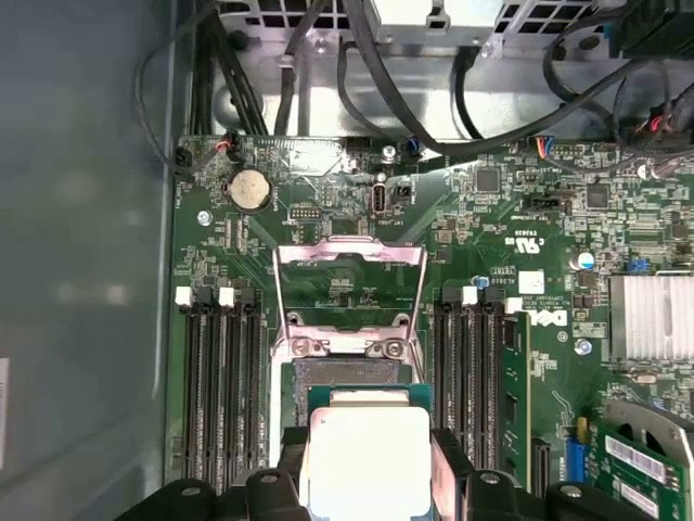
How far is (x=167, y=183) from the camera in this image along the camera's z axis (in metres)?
0.208

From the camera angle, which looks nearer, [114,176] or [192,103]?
[114,176]

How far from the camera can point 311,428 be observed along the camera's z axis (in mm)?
148

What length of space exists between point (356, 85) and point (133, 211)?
0.125 m

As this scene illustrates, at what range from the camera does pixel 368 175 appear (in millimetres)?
216

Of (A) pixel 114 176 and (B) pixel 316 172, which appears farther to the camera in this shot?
(B) pixel 316 172

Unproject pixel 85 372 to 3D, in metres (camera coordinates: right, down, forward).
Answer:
(-0.092, 0.038, 0.151)

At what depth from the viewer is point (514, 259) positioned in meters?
0.218

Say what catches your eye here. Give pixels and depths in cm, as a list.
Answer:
- cpu (367, 455): 14.6 cm

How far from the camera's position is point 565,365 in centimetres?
21.8

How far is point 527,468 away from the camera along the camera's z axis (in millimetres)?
182

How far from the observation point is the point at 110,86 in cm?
16.2

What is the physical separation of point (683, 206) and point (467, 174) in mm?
114

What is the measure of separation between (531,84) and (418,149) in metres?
0.081

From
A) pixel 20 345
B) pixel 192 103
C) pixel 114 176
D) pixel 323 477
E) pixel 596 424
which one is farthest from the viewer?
pixel 192 103

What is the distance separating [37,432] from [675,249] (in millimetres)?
283

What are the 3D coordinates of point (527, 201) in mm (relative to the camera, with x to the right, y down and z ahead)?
(93, -32, 219)

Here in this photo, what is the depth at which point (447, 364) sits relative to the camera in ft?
0.704
